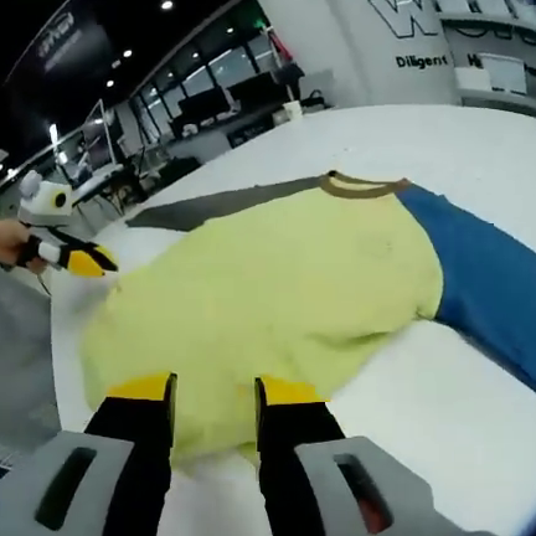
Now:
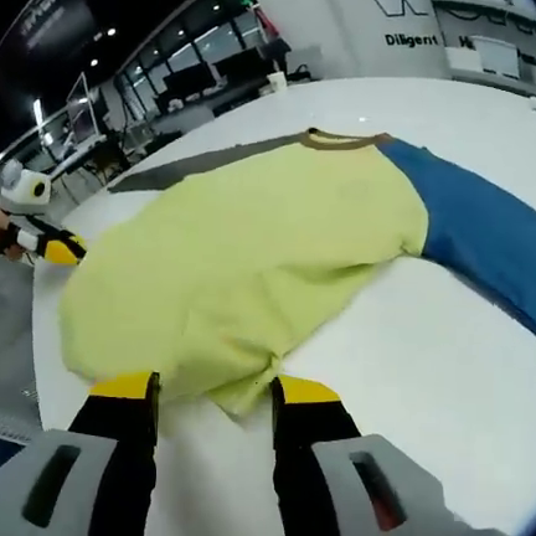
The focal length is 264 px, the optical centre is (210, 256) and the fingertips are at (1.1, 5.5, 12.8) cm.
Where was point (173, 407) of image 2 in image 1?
[201, 457]
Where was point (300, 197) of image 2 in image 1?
[323, 254]
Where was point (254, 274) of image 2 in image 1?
[275, 333]
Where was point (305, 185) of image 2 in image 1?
[327, 240]
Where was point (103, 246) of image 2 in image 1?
[126, 289]
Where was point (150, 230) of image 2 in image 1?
[172, 277]
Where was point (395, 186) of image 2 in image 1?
[412, 241]
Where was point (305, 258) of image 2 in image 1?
[324, 319]
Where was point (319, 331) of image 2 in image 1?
[338, 393]
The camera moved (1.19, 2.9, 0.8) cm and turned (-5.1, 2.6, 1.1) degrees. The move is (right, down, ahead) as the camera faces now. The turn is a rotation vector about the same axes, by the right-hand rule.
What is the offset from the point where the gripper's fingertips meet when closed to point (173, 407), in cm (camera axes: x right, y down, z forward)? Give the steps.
Same point in image 1: (201, 457)
Lens distortion: too large to triangulate
Depth ≈ 13.3 cm
Right of the camera ≈ -2.1 cm
Down from the camera ≈ 8.7 cm
Offset = (right, down, depth) - fingertips = (-2.1, 8.7, 13.3) - (1.1, 5.5, 12.8) = (-3.2, 3.2, 0.5) cm
Between the fingers? no
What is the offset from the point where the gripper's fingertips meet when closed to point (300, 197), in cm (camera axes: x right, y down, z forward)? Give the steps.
Same point in image 1: (323, 254)
Lens distortion: too large to triangulate
Depth ≈ 23.3 cm
Right of the camera ≈ 8.5 cm
Down from the camera ≈ -5.6 cm
Offset = (right, down, depth) - fingertips = (8.5, -5.6, 23.3) - (1.1, 5.5, 12.8) = (7.4, -11.1, 10.5) cm
Between the fingers? no
